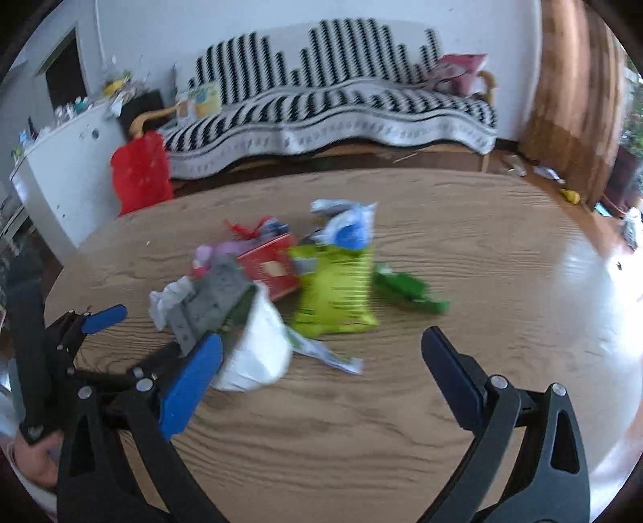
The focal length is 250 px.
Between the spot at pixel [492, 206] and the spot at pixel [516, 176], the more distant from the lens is the spot at pixel [516, 176].
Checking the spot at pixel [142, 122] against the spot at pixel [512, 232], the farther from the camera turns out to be the spot at pixel [142, 122].
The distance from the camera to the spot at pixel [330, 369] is 196 mm.
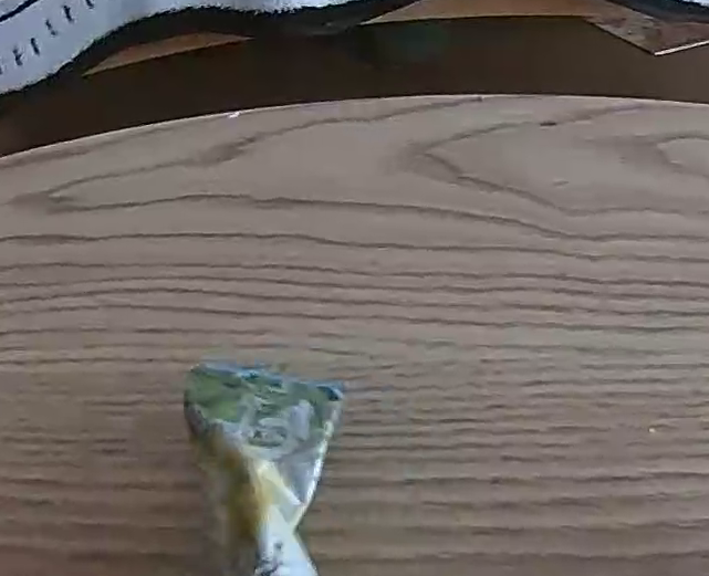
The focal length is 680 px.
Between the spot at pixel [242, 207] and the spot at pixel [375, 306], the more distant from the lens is the spot at pixel [242, 207].
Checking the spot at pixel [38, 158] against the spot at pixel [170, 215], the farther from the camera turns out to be the spot at pixel [38, 158].
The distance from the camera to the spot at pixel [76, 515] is 137 mm.
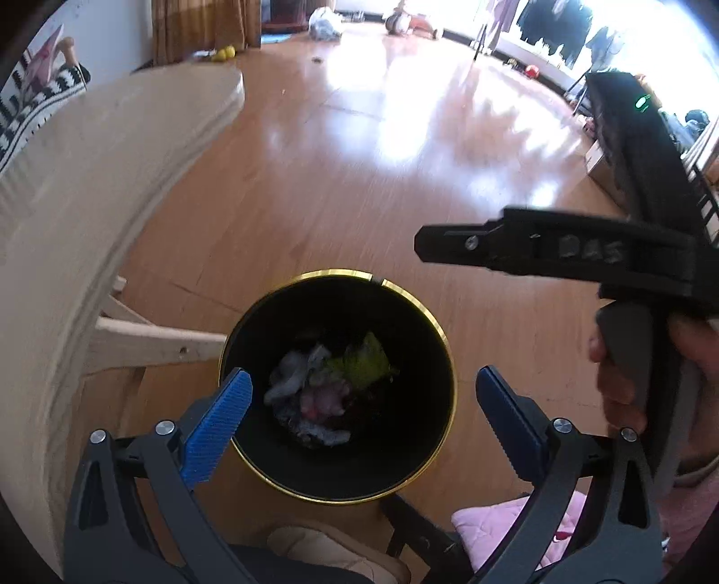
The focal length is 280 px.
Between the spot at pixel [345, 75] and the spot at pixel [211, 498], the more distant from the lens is the spot at pixel [345, 75].
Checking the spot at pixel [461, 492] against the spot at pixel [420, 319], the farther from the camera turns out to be the spot at pixel [461, 492].
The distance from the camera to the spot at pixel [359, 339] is 401 mm.
